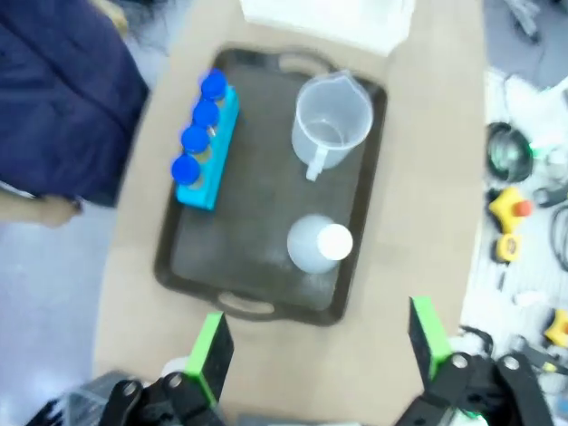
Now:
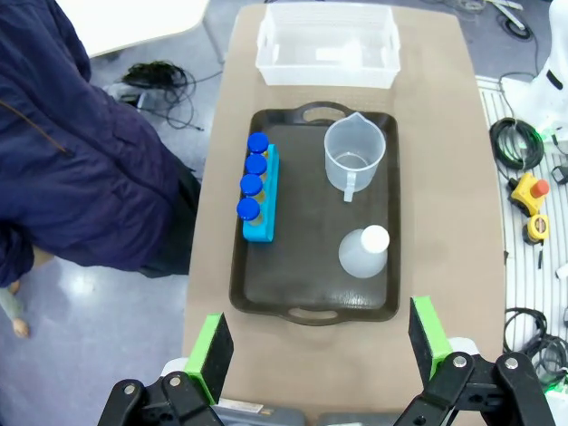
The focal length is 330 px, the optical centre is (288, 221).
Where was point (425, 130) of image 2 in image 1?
[417, 114]
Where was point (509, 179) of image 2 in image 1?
[490, 188]
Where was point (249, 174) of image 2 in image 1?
[195, 126]
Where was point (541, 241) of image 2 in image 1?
[507, 262]
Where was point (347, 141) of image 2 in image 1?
[325, 107]
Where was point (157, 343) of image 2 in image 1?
[84, 277]
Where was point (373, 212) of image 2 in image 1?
[337, 197]
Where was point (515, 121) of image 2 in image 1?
[511, 129]
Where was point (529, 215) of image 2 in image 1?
[502, 231]
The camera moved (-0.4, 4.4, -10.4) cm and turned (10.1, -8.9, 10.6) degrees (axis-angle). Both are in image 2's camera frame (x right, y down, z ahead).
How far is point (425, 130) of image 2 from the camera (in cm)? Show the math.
In image 1: (417, 114)
Lens distortion: too large to triangulate
Depth by eye ≈ 61.7 cm
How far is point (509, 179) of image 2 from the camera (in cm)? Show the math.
In image 1: (490, 188)
Lens distortion: too large to triangulate
Depth by eye ≈ 68.7 cm
